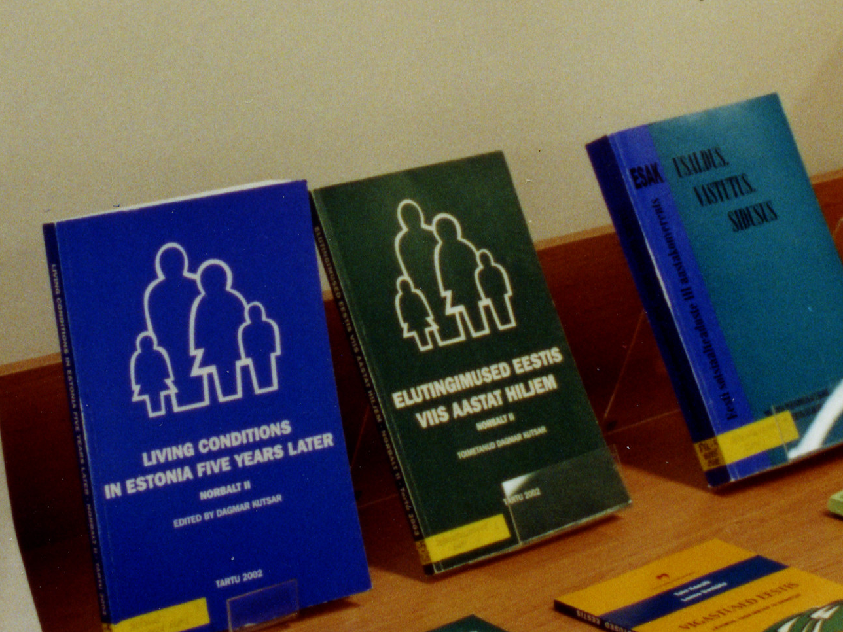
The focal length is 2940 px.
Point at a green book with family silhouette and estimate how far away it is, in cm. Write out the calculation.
Location: (464, 360)
Opposite edges: (396, 171), (531, 543)
Apparent span = sqrt((531 - 396)^2 + (543 - 171)^2) = 396 px
Physical span ≈ 24.3 cm
Depth = focal length * physical span / apparent span = 2940 * 24.3 / 396 = 180.4 cm
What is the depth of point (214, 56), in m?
1.866
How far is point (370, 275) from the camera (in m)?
1.774
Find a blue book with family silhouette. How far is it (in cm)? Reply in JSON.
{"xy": [204, 415], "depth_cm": 165.4}
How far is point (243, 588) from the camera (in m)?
1.646
